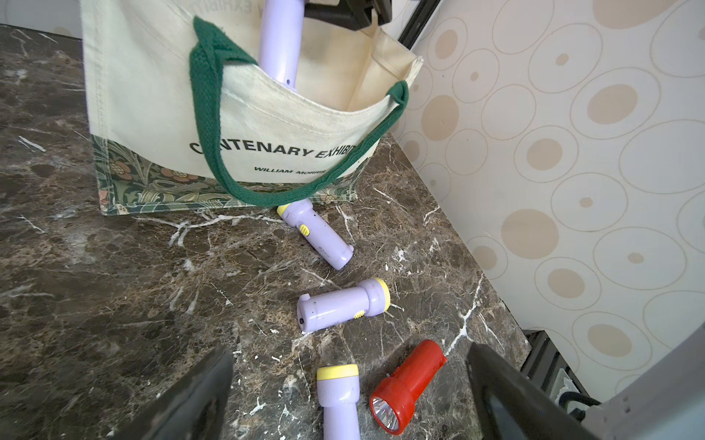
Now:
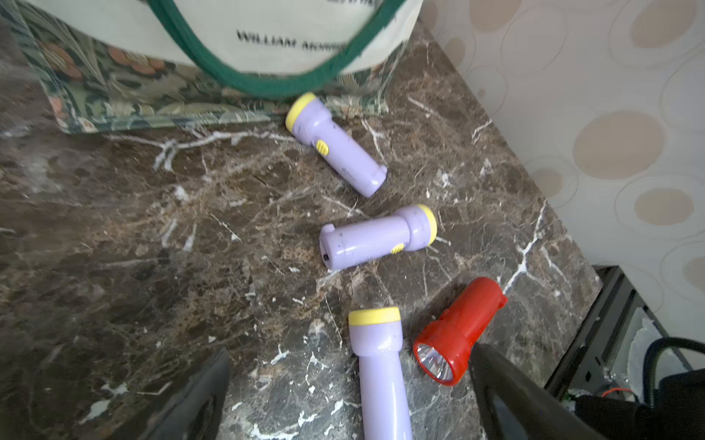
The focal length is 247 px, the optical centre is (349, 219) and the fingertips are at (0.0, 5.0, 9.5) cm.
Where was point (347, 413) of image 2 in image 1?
out of view
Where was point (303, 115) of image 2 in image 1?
[291, 206]
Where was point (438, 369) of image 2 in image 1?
[388, 420]
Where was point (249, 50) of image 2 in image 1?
[259, 174]
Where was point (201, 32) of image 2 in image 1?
[231, 168]
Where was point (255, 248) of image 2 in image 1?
[244, 312]
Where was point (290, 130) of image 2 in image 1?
[280, 215]
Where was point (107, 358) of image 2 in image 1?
[115, 407]
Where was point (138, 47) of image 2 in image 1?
[184, 170]
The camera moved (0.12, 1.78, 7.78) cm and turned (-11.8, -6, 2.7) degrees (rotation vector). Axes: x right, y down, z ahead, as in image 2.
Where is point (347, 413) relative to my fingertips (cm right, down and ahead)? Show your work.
In image 1: out of view, so can't triangulate
Estimated depth: about 20.4 cm
Right of the camera: about -0.2 cm
Down from the camera: about 15.0 cm
Offset = (right, down, depth) - fingertips = (-0.2, 15.0, 20.4) - (0.0, 5.0, 9.5) = (-0.2, 10.0, 10.9) cm
Between the fingers? no
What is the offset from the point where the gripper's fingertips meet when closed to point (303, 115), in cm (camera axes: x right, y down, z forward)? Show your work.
In image 1: (291, 206)
Lens distortion: small, but non-square pixels can throw off triangulation
Estimated depth: about 25.4 cm
Right of the camera: about -4.7 cm
Down from the camera: about -10.1 cm
Offset = (right, down, depth) - fingertips = (-4.7, -10.1, 25.4) - (0.0, 5.0, 9.5) = (-4.7, -15.1, 15.9) cm
Between the fingers? no
